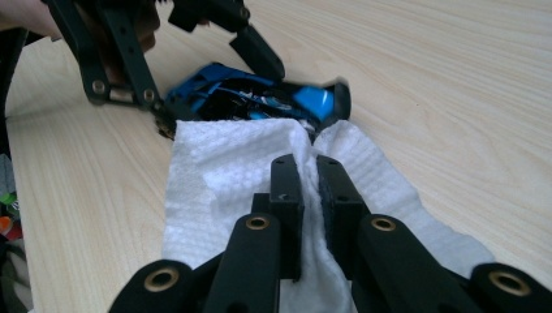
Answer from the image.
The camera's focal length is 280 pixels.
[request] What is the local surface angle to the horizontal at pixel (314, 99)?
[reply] 15°
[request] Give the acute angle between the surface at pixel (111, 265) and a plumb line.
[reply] 90°
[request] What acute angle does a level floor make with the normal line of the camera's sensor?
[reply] 51°
